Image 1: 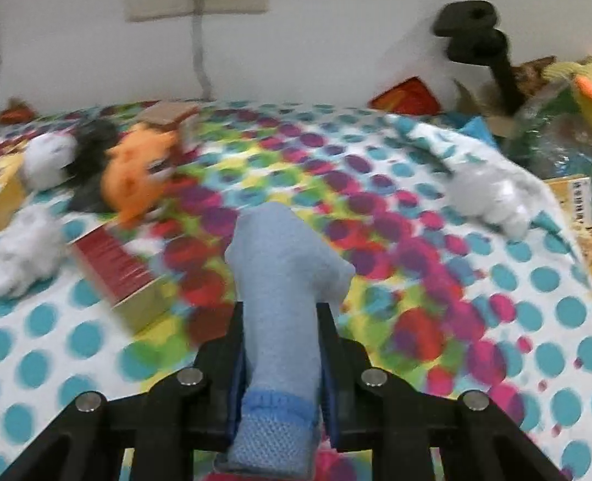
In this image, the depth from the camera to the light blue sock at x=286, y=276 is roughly 10.5 centimeters.
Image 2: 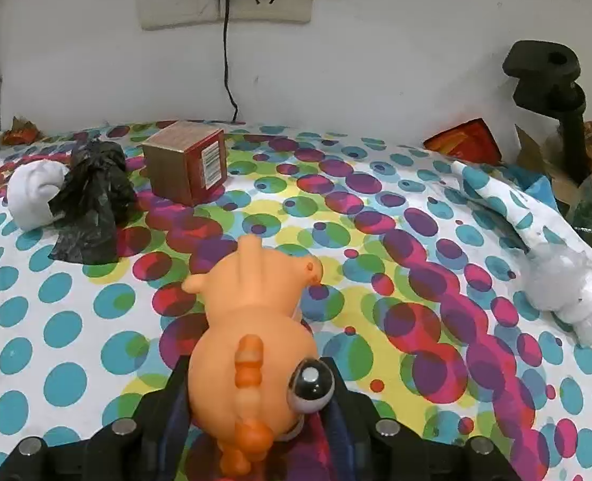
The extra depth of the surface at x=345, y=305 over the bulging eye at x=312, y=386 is 8.7 centimeters.
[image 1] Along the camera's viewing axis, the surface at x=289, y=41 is 34.2 centimeters out.
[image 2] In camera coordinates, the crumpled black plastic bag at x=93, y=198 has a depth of 17.5 centimeters.
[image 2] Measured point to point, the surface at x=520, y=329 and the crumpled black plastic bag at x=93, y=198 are 27.5 centimeters apart.
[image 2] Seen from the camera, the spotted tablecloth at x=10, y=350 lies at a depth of 11.9 centimeters.
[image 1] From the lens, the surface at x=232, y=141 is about 31.6 centimeters away.
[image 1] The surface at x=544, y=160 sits 27.9 centimeters from the camera.
